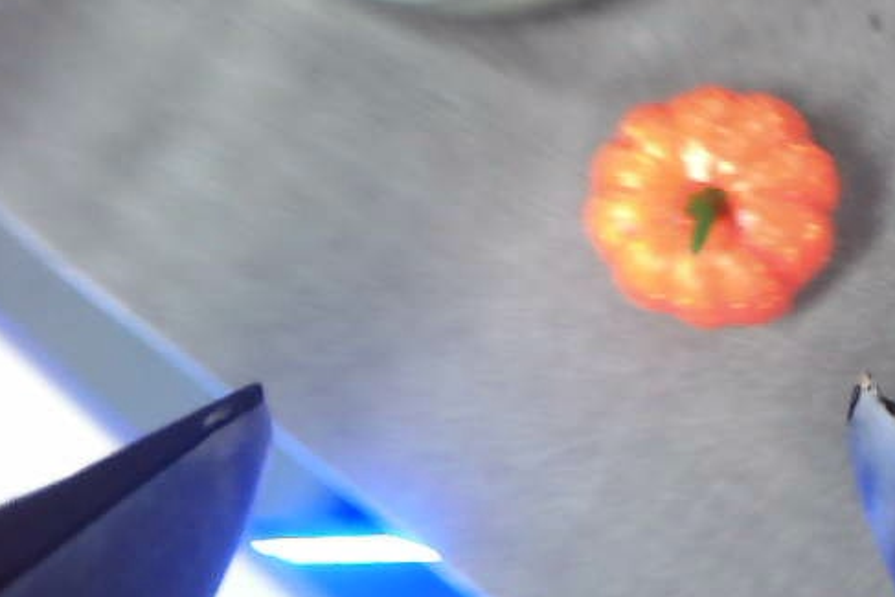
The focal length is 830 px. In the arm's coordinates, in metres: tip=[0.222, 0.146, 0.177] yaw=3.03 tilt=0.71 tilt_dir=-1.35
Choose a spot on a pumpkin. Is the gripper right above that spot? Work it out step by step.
Pumpkin: at (710, 204)
Spot straight below the gripper: (688, 457)
Gap right in the picture ≈ 0.016 m
Gap up in the picture ≈ 0.072 m
Picture right, in the arm's axes = (cos(yaw), sin(yaw)) = (cos(3.03), sin(3.03)) = (-0.994, 0.111)
Picture up, in the arm's axes = (-sin(yaw), cos(yaw)) = (-0.111, -0.994)
Move = gap right × picture right + gap up × picture up = 0.016 × (-0.994, 0.111) + 0.072 × (-0.111, -0.994) = (-0.024, -0.070) m
New position = tip + move = (0.222, 0.146) + (-0.024, -0.070) = (0.198, 0.076) m
Distance to move = √((-0.024)² + (-0.070)²) = 0.074 m
Lined up (within 0.02 m)? 0.074 ≥ 0.02, so no
